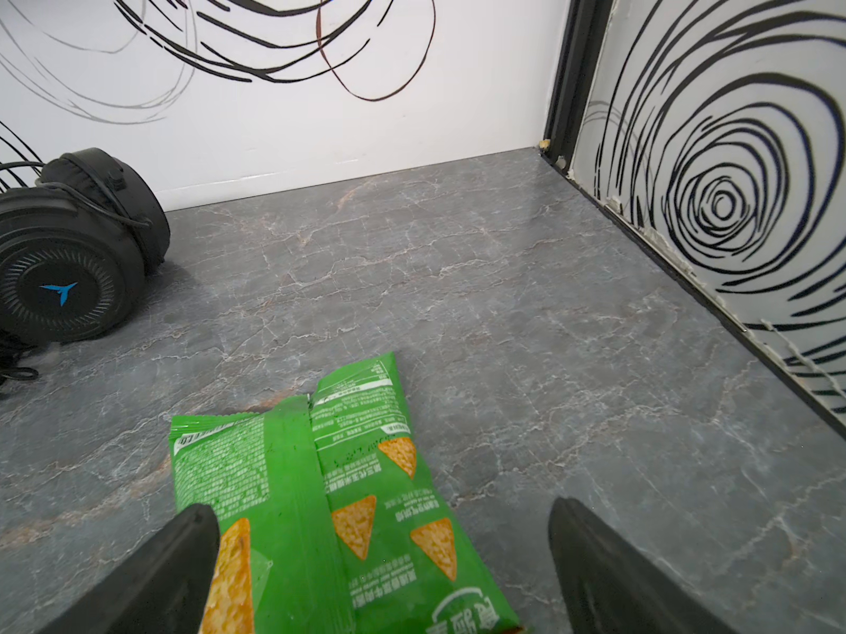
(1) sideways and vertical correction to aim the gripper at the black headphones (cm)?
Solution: Left by 21.1 cm and up by 2.0 cm
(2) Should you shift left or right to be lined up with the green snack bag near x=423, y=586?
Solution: Right
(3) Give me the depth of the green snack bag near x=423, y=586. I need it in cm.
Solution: About 12.3 cm
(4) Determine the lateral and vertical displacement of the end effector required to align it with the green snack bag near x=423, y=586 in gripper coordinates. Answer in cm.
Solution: Right by 1.5 cm and down by 4.7 cm
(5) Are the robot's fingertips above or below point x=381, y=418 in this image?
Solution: Below
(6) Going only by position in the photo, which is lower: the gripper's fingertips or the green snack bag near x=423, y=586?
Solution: The green snack bag near x=423, y=586
